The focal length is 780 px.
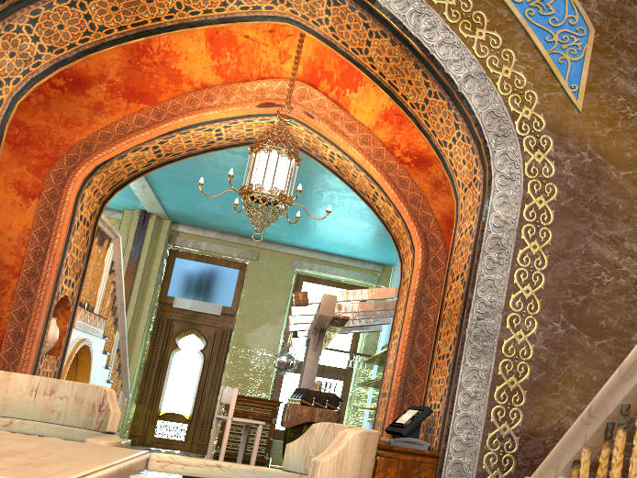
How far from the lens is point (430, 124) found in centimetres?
669

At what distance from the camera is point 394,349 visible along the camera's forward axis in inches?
360

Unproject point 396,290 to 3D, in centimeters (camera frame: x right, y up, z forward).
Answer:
(100, -65, 1007)

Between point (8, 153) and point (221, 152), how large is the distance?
10.1 ft

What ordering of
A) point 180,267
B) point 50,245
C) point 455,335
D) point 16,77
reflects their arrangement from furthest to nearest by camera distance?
point 180,267, point 50,245, point 16,77, point 455,335

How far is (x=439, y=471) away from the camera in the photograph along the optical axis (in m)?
5.33

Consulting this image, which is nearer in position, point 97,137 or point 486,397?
point 486,397

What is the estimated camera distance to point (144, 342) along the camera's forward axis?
16.3 m

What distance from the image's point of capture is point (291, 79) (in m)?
8.29

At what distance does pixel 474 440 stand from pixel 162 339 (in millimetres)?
11870

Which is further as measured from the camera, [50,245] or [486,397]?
[50,245]

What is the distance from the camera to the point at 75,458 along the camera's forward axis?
1.99 metres

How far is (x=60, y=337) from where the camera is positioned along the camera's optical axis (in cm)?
944

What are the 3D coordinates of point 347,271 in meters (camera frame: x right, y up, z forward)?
(0.62, -0.67, 16.68)

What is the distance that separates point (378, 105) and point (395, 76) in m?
2.43

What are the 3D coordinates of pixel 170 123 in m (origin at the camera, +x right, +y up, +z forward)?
(-1.51, 1.19, 8.98)

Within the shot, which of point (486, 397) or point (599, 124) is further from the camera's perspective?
point (599, 124)

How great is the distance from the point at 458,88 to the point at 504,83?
0.39 m

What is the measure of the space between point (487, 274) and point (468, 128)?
1192 mm

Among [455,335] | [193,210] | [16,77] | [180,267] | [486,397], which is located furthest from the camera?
[180,267]

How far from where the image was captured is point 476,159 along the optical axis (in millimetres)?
6041

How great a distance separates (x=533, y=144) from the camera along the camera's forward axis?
586 centimetres

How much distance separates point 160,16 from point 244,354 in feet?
34.0
